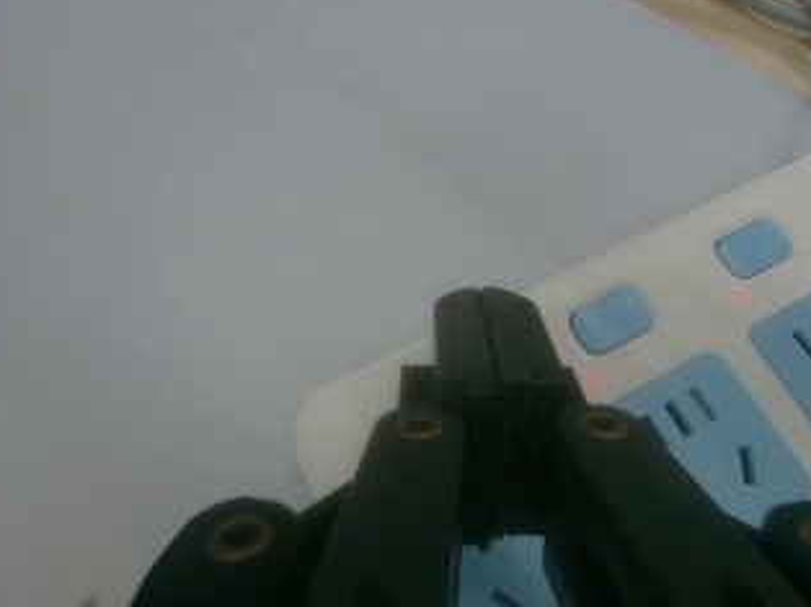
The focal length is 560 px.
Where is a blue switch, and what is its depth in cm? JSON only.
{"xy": [755, 246], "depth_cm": 13.6}
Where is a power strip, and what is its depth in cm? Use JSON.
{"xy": [770, 329], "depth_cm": 12.7}
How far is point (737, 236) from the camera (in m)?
0.137
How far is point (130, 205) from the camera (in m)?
0.174
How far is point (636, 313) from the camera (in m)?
0.129
